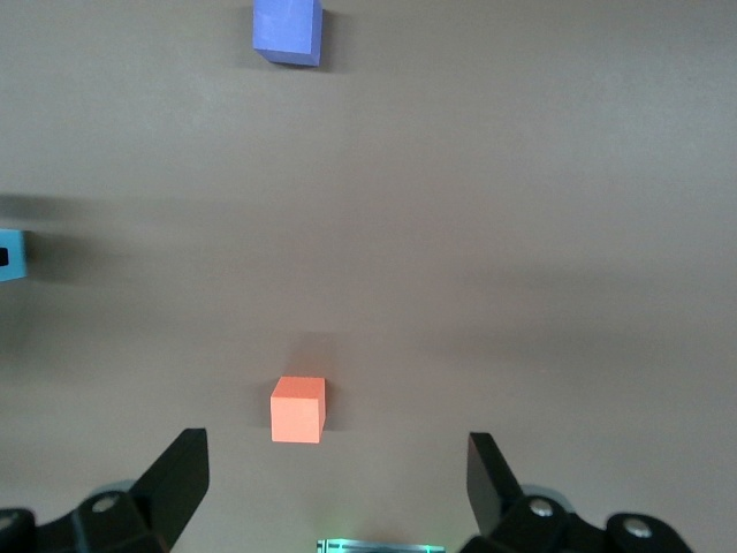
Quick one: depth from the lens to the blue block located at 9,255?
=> approx. 21.9 inches
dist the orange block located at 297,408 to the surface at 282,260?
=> approx. 7.3 inches
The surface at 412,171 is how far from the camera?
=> approx. 20.9 inches
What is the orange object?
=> It's a plain orange block shaped like a cube.
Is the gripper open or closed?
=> It's open.
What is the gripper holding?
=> The gripper isn't holding anything.
